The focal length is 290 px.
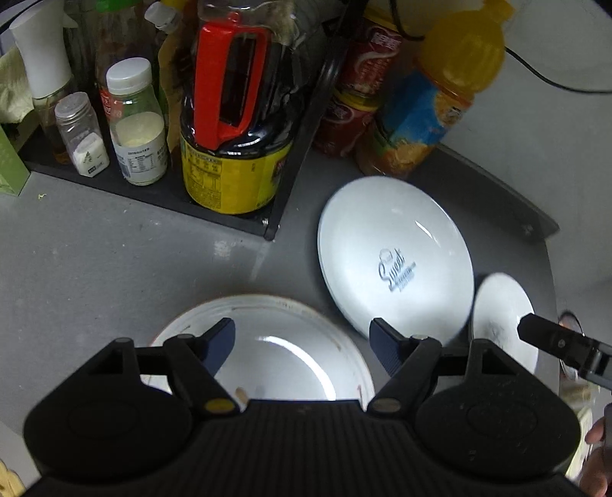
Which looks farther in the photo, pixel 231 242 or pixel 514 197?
pixel 514 197

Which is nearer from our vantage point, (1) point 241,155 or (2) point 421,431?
(2) point 421,431

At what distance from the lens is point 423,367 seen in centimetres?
7.7

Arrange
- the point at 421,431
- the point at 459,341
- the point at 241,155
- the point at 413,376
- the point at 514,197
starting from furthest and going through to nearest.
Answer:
the point at 514,197 → the point at 459,341 → the point at 241,155 → the point at 413,376 → the point at 421,431

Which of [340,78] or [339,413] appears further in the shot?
[340,78]

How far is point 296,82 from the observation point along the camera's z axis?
0.159 m

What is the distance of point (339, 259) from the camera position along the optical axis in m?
0.284

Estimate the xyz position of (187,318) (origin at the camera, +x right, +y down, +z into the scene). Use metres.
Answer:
(-0.092, 0.048, 0.205)

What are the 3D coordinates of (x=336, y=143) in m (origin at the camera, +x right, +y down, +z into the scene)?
(0.037, -0.137, 0.326)

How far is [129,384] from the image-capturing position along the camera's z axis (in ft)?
0.195

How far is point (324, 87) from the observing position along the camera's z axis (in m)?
0.132

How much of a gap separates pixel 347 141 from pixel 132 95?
0.242 metres

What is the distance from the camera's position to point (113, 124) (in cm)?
19.1

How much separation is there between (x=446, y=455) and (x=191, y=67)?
27.3cm

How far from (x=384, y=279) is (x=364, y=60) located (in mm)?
231

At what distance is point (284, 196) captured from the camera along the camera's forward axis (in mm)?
214

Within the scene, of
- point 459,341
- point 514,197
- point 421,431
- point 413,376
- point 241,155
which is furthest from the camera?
point 514,197

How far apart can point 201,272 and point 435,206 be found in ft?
0.908

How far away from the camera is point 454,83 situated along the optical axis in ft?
0.667

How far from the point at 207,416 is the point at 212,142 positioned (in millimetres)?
171

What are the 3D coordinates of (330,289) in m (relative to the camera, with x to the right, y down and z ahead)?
(0.021, 0.029, 0.243)

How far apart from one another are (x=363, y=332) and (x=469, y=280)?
0.154m

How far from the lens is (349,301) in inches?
10.59
